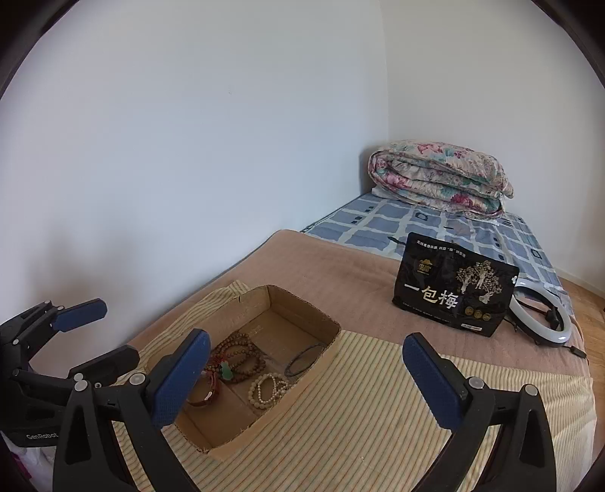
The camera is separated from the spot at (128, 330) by 37 cm.
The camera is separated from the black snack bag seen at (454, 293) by 36 cm.
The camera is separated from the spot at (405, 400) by 27 cm.
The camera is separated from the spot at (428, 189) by 96 cm.
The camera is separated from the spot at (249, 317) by 40 cm.
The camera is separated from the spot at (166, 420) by 6 cm.
